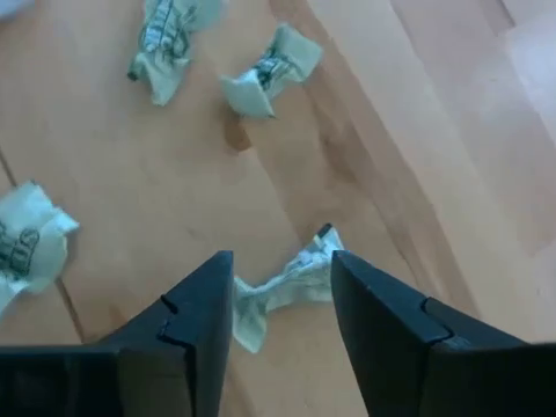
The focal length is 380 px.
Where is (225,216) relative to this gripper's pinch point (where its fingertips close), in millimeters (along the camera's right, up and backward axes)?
(-24, 15, -34)

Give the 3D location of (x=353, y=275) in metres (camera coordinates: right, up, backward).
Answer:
(0.017, -0.015, -0.088)

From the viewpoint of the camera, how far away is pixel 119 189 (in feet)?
0.449

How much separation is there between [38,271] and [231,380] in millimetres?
77

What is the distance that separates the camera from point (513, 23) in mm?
186

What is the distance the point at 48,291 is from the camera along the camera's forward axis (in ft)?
0.416

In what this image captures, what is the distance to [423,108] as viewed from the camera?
169mm

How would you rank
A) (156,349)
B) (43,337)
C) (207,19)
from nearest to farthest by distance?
(156,349) < (43,337) < (207,19)

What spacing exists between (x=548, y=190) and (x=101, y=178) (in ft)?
0.630

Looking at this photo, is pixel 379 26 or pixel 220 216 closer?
pixel 220 216

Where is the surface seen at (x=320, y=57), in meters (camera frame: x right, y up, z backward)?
(0.018, 0.064, -0.162)

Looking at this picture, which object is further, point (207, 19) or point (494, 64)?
point (494, 64)

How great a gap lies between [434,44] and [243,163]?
106 millimetres

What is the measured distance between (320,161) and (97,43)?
0.099m

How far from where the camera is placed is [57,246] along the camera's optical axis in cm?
12.4

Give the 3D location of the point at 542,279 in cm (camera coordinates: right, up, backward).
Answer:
(11.5, -3.1, -17.0)

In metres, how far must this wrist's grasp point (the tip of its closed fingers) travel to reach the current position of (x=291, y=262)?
0.035

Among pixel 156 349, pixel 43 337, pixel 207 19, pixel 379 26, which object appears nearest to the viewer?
pixel 156 349

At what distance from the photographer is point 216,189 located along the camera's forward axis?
0.474ft

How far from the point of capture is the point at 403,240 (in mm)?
158

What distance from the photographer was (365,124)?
16.2 cm

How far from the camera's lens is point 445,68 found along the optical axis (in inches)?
6.86

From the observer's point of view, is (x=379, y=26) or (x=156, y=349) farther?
(x=379, y=26)

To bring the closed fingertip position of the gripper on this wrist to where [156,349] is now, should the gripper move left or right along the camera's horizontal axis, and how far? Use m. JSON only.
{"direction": "left", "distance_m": 0.022}

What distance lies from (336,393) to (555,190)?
134 mm

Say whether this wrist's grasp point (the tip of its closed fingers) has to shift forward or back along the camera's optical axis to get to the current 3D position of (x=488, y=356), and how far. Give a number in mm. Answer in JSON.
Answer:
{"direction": "back", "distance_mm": 63}

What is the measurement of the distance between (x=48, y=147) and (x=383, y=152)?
0.132m
